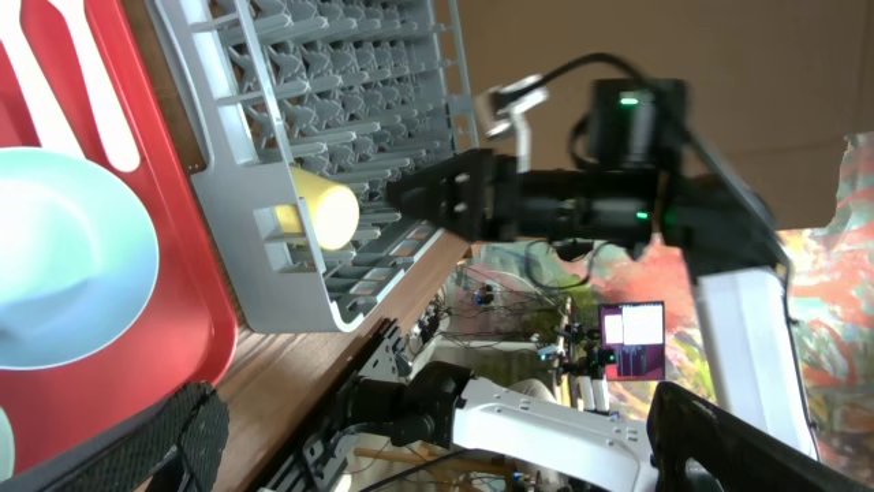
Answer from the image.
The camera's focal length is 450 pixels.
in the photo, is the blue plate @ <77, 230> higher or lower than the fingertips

higher

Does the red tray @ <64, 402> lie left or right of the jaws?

left

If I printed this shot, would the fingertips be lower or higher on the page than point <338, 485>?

higher

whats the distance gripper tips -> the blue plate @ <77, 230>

30.5 centimeters

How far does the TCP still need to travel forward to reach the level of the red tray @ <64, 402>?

13.6 centimeters

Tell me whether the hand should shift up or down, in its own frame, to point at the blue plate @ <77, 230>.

down

